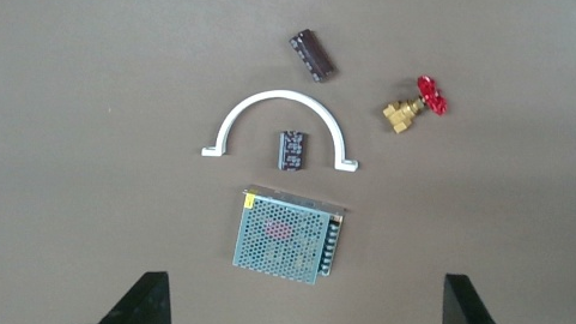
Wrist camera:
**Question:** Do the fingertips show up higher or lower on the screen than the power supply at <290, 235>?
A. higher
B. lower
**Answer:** B

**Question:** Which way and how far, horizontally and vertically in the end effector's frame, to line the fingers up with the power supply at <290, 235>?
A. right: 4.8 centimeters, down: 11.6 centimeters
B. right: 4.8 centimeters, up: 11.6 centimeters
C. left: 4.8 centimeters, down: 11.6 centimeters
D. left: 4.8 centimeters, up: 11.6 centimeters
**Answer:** C

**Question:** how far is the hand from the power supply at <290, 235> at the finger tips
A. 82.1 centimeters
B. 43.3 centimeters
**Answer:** B

